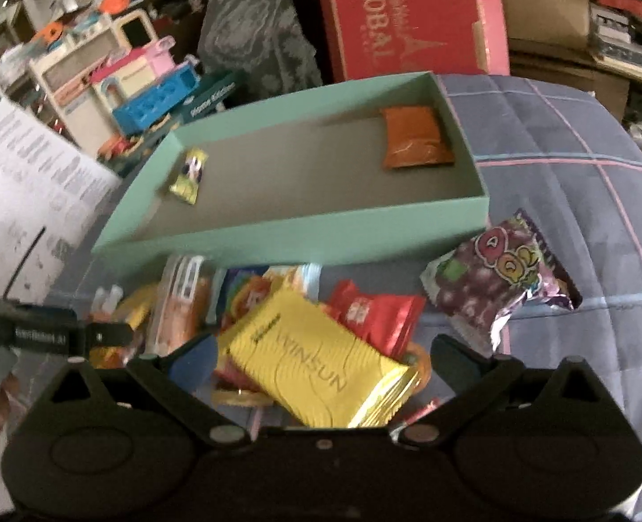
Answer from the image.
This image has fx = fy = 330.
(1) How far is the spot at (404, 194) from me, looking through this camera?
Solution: 12 inches.
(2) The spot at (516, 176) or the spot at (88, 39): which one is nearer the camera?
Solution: The spot at (516, 176).
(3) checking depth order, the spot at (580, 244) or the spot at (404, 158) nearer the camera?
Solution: The spot at (580, 244).
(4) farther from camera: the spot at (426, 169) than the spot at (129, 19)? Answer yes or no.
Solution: No.
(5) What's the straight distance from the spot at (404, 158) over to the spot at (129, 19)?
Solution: 40 inches.
